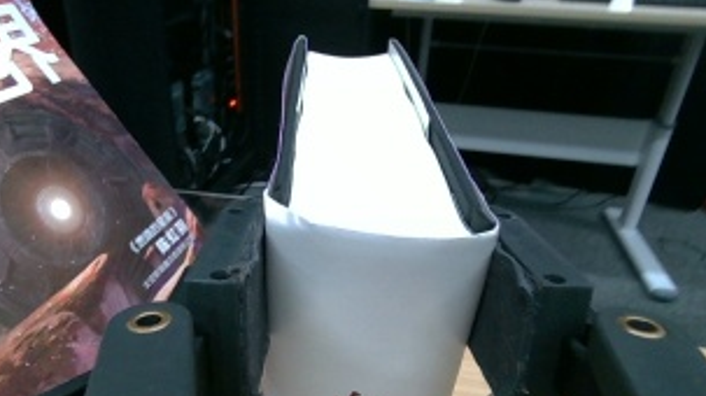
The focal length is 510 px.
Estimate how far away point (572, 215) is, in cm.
181.5
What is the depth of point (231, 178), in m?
1.85
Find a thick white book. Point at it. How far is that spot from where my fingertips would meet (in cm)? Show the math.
Where the fingertips would meet: pixel (362, 253), depth ≈ 11.2 cm
Thick white book: pixel (397, 278), depth ≈ 8.1 cm
Ahead = object depth − fingertip depth = 8.1 − 11.2 = -3.1 cm
Right of the fingertips ≈ 0.3 cm
Down from the fingertips ≈ 0.2 cm
Straight-line distance = √(ahead² + right² + down²) = √((-3.1)² + 0.3² + 0.2²) = 3.1 cm
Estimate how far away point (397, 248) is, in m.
0.08
